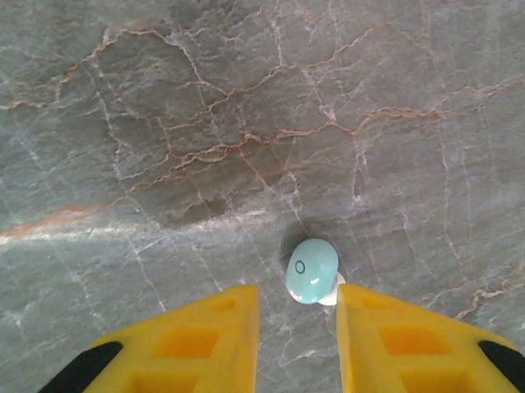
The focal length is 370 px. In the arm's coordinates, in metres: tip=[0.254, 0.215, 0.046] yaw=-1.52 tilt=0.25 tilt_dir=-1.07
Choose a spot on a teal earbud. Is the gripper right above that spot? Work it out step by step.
Teal earbud: pixel (312, 279)
Spot straight below the gripper: (277, 235)
Offset right in the image ≈ 0.010 m
Offset up in the image ≈ -0.009 m
Image right, in the arm's axes = (cos(yaw), sin(yaw)) = (cos(-1.52), sin(-1.52)) = (0.051, -0.999)
Image up, in the arm's axes = (-sin(yaw), cos(yaw)) = (0.999, 0.051)
Move = offset right × image right + offset up × image up = 0.010 × (0.051, -0.999) + (-0.009) × (0.999, 0.051) = (-0.008, -0.010) m
New position = tip + move = (0.254, 0.215) + (-0.008, -0.010) = (0.246, 0.205) m
Length of the move = √((-0.008)² + (-0.010)²) = 0.013 m
Lined up (within 0.02 m)? 0.013 < 0.02, so yes
